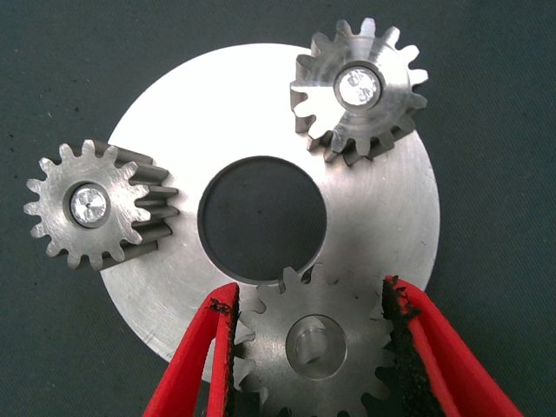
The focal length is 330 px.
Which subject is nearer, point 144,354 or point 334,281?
point 334,281

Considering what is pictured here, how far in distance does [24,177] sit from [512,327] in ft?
0.692

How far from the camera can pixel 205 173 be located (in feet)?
0.427

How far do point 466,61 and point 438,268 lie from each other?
0.086 metres

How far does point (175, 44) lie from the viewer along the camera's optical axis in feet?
0.452

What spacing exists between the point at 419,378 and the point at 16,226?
0.159m

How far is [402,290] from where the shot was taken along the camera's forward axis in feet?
0.273

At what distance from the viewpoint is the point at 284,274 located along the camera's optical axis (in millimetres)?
90

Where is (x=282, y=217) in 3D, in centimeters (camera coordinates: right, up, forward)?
(0.0, -0.5, 13.5)

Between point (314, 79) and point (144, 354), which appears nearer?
point (314, 79)

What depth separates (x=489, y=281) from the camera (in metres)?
0.135

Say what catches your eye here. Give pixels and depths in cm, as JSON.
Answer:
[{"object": "smaller gear", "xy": [313, 348], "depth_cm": 8.7}]

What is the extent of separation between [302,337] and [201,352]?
27mm

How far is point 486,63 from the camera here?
0.443 ft

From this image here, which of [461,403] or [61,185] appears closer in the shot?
[461,403]

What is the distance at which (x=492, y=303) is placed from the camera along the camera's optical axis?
135mm

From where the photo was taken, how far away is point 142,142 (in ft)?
0.424

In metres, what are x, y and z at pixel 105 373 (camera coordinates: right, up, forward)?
(-0.074, -0.070, 0.137)
